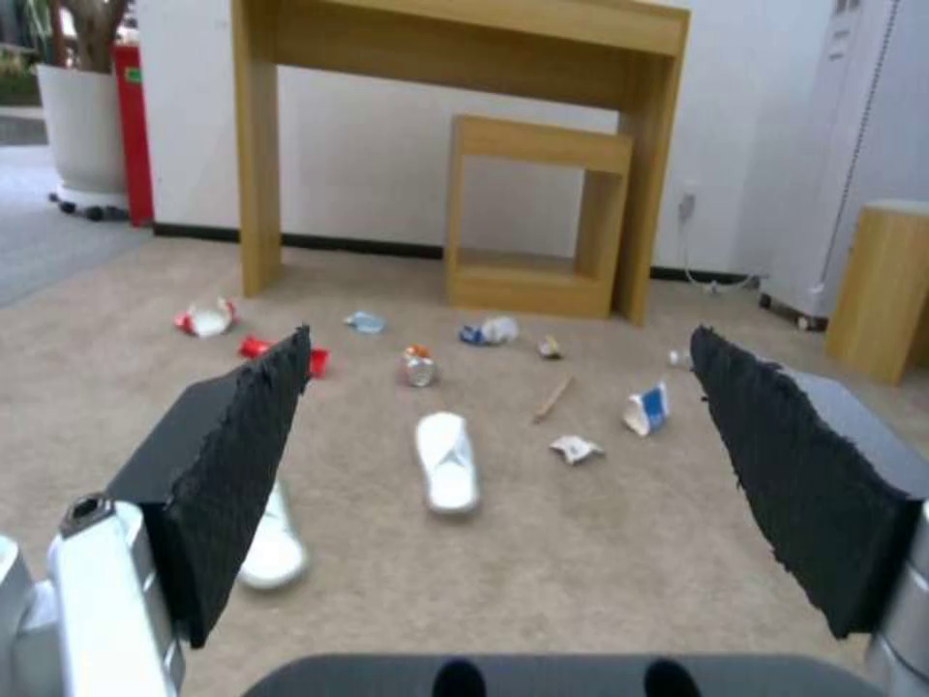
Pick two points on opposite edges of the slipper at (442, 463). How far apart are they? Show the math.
Real span ≈ 9.2 cm
Opposite edges: (422, 468), (472, 458)
Apparent span = √((472 − 422)² + (468 − 458)²) = 51 px
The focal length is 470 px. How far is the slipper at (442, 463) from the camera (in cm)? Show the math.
Distance from the camera = focal length × real span ÷ apparent span = 470 × 9.2 ÷ 51 = 84.8 cm
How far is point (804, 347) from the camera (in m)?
1.68
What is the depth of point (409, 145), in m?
2.03
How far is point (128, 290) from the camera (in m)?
1.42
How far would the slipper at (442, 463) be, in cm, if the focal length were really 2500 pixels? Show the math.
Distance from the camera = focal length × real span ÷ apparent span = 2500 × 9.2 ÷ 51 = 451.0 cm
